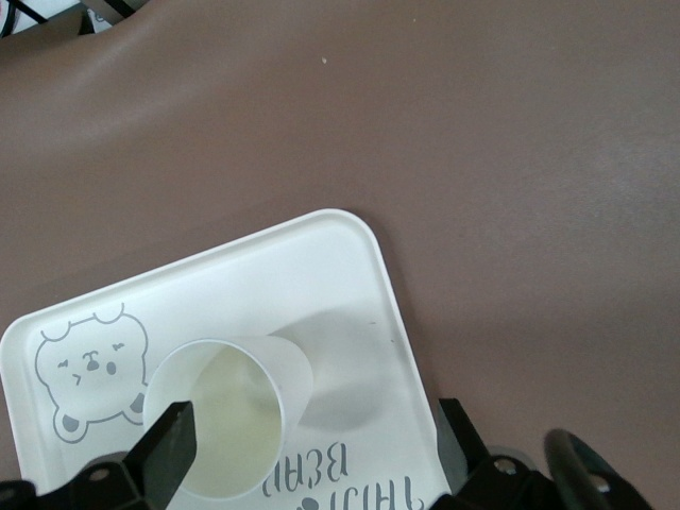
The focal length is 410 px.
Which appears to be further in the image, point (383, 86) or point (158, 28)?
point (158, 28)

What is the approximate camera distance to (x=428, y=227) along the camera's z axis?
26.3 centimetres

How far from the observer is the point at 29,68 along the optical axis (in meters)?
0.335

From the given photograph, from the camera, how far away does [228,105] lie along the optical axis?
29.6 centimetres

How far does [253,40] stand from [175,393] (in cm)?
24.2

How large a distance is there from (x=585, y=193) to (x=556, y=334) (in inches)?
3.38

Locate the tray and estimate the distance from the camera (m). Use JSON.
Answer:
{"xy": [267, 276], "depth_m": 0.282}

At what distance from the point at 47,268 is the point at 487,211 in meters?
0.335

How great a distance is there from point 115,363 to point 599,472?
0.313 metres

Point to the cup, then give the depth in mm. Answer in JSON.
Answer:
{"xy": [228, 420], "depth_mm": 249}

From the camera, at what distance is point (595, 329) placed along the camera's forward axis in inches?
9.46

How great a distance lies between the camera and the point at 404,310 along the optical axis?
0.868 feet

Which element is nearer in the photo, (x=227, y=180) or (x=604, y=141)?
(x=604, y=141)

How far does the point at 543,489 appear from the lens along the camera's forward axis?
101mm

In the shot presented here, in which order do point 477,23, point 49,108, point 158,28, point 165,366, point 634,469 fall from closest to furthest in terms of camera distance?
point 165,366 < point 634,469 < point 477,23 < point 158,28 < point 49,108

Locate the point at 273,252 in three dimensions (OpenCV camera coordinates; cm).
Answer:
(-4.7, -0.3, 28.1)

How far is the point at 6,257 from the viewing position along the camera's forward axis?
33.4 centimetres

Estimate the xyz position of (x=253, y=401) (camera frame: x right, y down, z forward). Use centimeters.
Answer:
(-5.9, 9.6, 27.1)

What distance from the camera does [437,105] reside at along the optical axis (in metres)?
0.265
